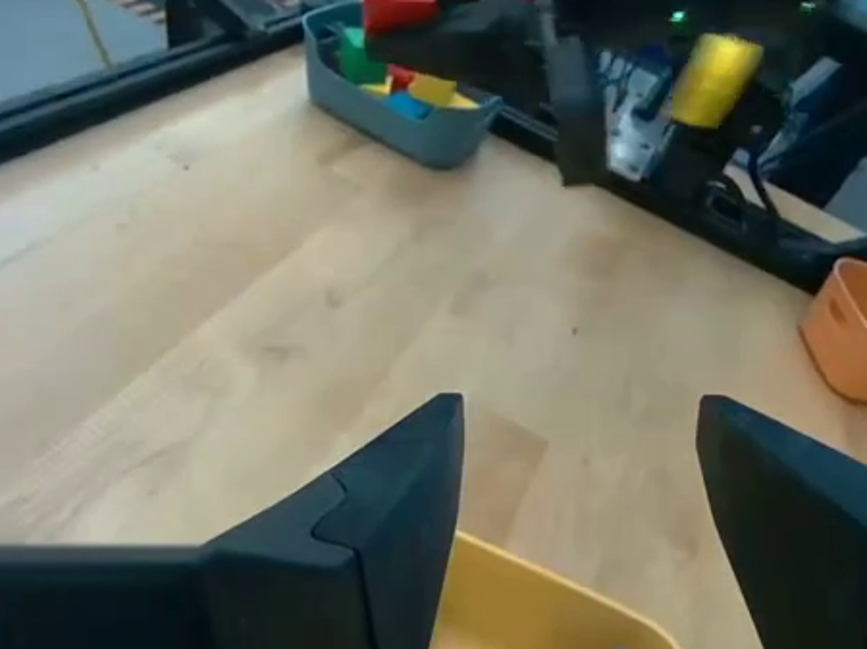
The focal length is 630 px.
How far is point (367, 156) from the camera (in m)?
0.47
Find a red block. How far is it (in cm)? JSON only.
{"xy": [405, 6], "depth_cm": 27.5}
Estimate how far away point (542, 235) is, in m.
0.47
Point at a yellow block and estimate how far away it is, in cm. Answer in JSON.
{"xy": [725, 58], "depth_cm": 45.4}
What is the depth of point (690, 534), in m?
0.33
